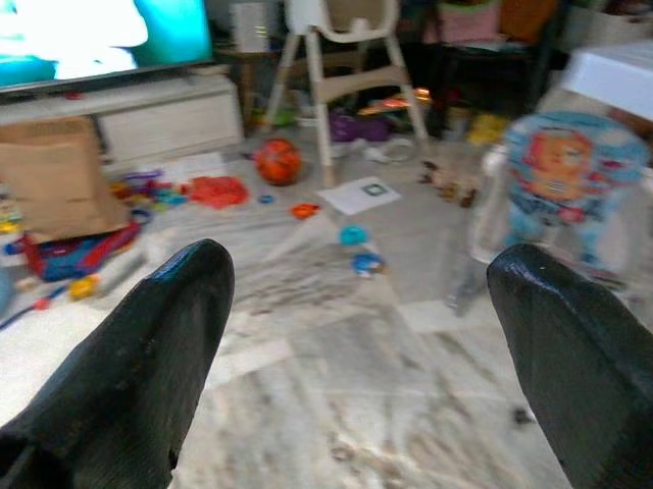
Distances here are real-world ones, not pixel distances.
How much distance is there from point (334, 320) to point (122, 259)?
68.2cm

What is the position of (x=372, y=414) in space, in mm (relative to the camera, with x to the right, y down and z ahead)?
(97, 364, 872)

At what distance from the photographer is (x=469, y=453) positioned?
80.8 centimetres

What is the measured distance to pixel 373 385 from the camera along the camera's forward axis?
0.92m

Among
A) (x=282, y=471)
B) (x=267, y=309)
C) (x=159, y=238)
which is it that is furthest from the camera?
(x=159, y=238)

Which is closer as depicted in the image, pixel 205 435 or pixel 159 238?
pixel 205 435

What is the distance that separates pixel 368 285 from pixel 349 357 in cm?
24.1

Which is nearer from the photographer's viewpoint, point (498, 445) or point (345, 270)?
point (498, 445)

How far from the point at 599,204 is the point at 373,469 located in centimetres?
84.6

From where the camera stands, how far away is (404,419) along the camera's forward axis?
2.831 ft

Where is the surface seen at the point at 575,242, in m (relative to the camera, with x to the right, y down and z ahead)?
(0.614, 0.006, 1.023)

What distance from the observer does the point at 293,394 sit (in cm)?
90.7

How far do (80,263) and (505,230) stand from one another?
1.18 meters

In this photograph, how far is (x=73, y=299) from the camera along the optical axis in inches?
44.70

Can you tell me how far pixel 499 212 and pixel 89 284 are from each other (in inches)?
43.86

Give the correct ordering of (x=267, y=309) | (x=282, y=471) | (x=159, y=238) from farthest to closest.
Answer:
(x=159, y=238)
(x=267, y=309)
(x=282, y=471)

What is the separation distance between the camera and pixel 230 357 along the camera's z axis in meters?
0.98

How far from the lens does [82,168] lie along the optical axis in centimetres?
114.7

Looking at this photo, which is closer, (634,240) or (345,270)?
(634,240)

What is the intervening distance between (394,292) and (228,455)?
565 mm

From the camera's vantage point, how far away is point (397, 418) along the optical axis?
0.86 m

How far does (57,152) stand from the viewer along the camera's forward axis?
3.642ft

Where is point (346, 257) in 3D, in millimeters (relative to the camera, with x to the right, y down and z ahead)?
(60, 51, 1252)
